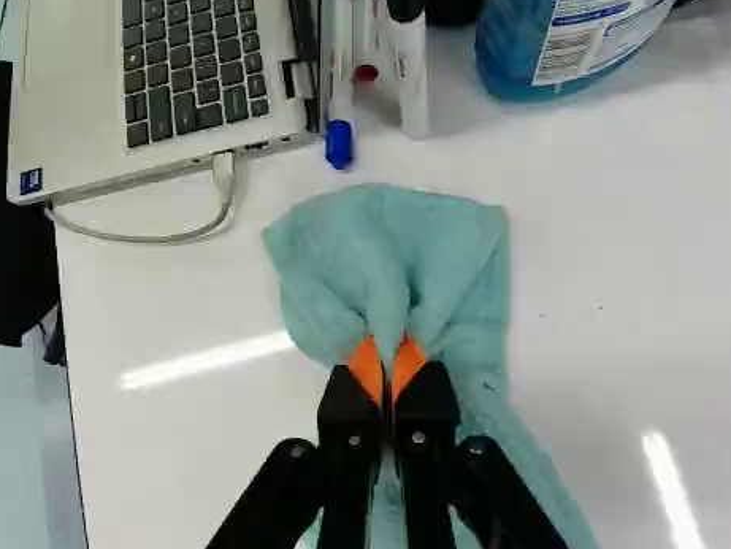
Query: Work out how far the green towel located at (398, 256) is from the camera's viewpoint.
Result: roughly 18.9 centimeters
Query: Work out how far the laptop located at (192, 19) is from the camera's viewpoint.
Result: roughly 28.2 centimeters
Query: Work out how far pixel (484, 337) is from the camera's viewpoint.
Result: roughly 20.6 centimeters
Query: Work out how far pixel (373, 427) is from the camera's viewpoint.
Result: roughly 12.5 centimeters
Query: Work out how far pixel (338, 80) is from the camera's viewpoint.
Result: roughly 25.3 centimeters
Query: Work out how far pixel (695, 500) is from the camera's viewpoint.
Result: roughly 17.8 centimeters
